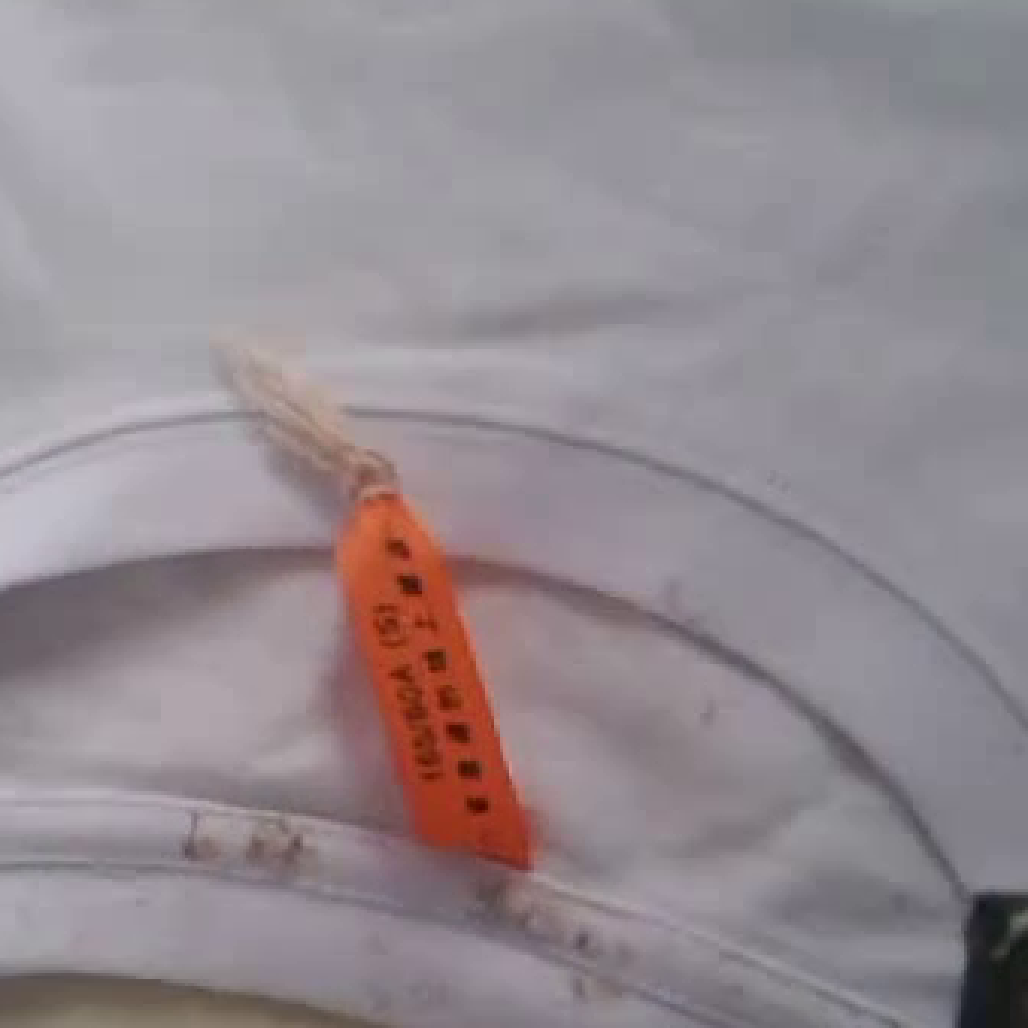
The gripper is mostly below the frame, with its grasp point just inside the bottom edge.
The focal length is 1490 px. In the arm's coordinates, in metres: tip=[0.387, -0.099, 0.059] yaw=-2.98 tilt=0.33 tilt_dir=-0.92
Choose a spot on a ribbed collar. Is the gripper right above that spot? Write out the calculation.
Ribbed collar: at (295, 905)
Where the gripper would land: (453, 831)
Gap right in the picture ~ -0.022 m
Gap up in the picture ~ -0.013 m
Picture right, in the arm's axes = (cos(yaw), sin(yaw)) = (cos(-2.98), sin(-2.98)) = (-0.987, -0.161)
Picture up, in the arm's axes = (-sin(yaw), cos(yaw)) = (0.161, -0.987)
Move = gap right * picture right + gap up * picture up = -0.022 * (-0.987, -0.161) + (-0.013) * (0.161, -0.987) = (0.020, 0.016) m
Target = tip + move = (0.387, -0.099) + (0.020, 0.016) = (0.407, -0.083) m
Distance to move = sqrt(0.020**2 + 0.016**2) = 0.026 m
Lined up (within 0.02 m)? 0.026 >= 0.02, so no
